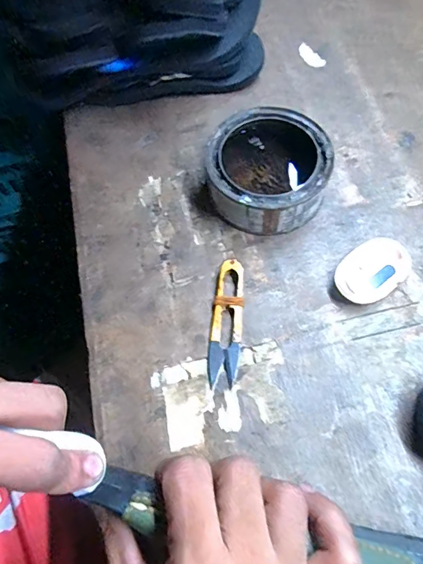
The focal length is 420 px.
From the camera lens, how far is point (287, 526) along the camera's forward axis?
186 millimetres

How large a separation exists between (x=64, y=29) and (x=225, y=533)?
419mm

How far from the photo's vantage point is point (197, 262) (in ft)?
1.184

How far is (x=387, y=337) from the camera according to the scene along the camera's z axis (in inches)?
12.82

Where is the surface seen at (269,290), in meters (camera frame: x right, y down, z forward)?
(0.047, 0.007, 0.346)

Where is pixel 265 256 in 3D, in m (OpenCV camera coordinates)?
(0.046, -0.022, 0.360)

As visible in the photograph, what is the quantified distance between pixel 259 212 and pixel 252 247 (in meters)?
0.036

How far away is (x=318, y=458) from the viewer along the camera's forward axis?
293 millimetres

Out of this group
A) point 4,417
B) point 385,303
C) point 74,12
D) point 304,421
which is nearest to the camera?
point 4,417

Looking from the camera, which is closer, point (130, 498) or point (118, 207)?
point (130, 498)

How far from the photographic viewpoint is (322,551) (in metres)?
0.191

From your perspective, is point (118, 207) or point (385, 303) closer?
point (385, 303)

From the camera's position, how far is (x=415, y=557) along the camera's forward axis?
0.682 feet

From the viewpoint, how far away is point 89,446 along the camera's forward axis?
0.212m

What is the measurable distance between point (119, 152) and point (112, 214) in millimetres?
74

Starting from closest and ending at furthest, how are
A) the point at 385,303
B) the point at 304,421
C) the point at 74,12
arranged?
the point at 304,421
the point at 385,303
the point at 74,12

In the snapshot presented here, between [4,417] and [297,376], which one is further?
[297,376]

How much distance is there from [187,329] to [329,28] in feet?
1.237

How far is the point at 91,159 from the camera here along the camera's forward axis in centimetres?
41.3

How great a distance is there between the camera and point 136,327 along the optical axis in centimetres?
33.8

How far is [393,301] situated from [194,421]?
18.1 cm

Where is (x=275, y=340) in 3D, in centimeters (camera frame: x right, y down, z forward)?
(5.0, 4.5, 33.0)

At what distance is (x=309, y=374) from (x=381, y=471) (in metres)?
0.079
